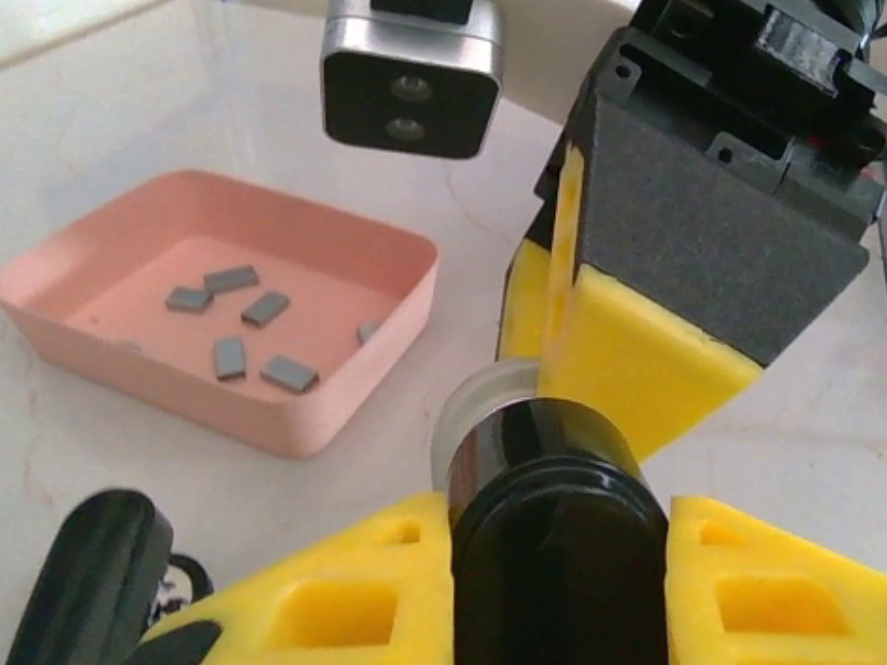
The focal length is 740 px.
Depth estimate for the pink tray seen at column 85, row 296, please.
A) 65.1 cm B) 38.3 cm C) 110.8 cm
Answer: B)
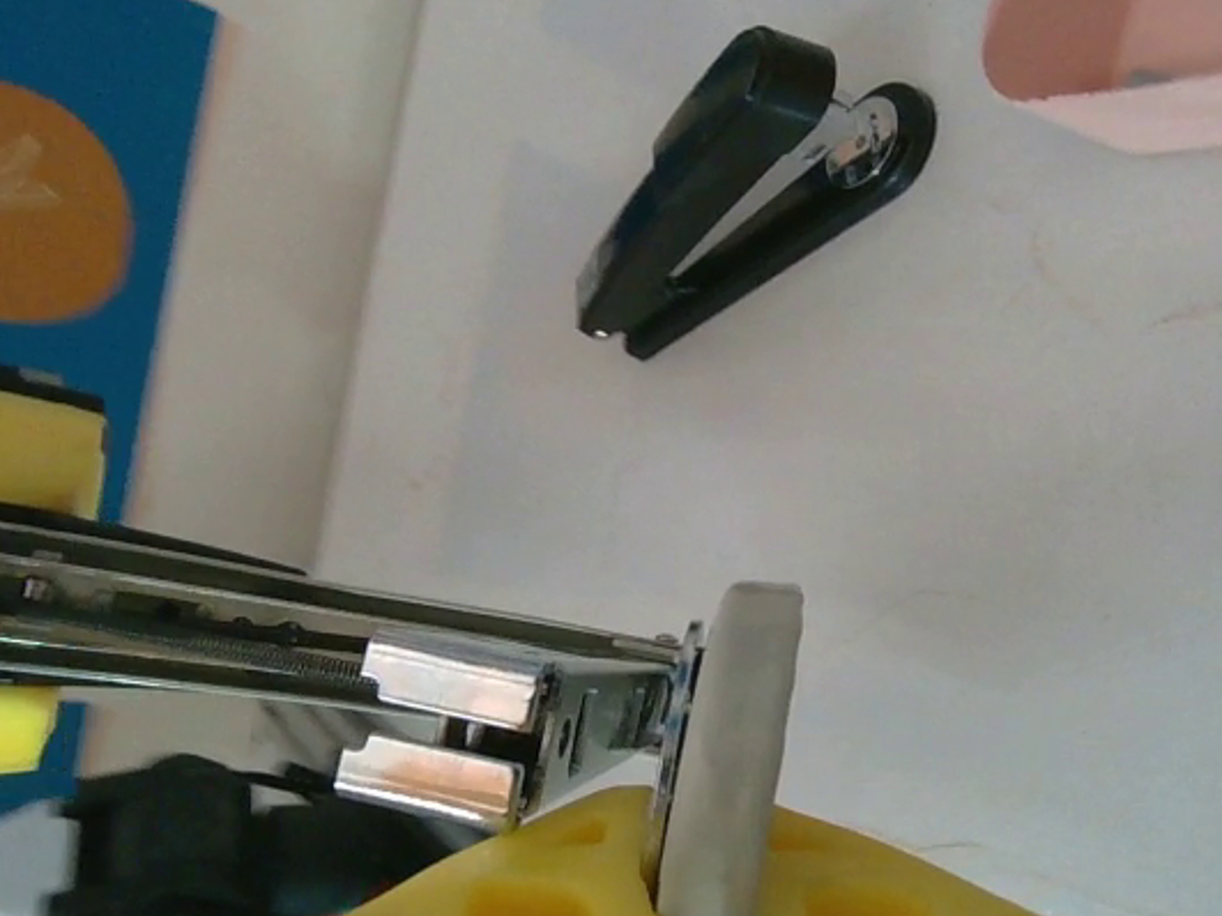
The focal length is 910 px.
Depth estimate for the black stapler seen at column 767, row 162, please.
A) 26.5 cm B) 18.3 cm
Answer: A)
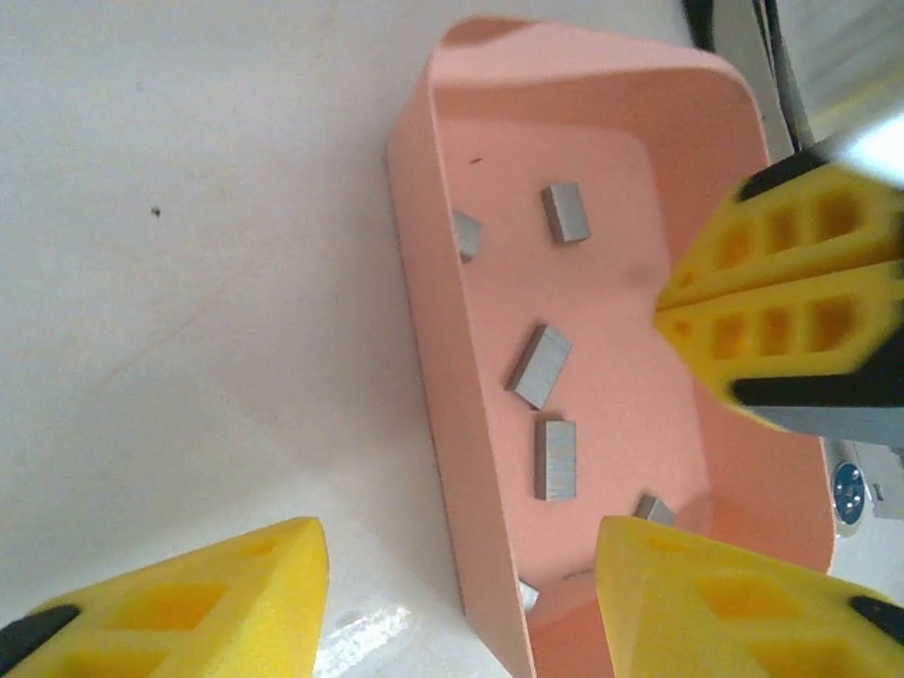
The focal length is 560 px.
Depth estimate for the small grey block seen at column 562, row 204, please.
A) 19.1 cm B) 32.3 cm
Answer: A)
